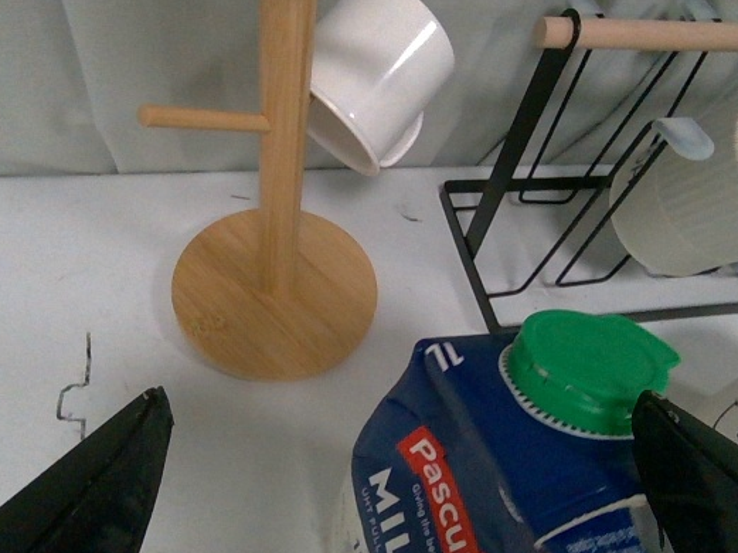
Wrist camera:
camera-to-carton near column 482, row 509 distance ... 12.6 cm
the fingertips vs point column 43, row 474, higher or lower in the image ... Higher
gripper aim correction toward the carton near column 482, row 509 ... Right: 2.3 cm, then down: 3.9 cm
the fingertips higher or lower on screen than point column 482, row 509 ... Higher
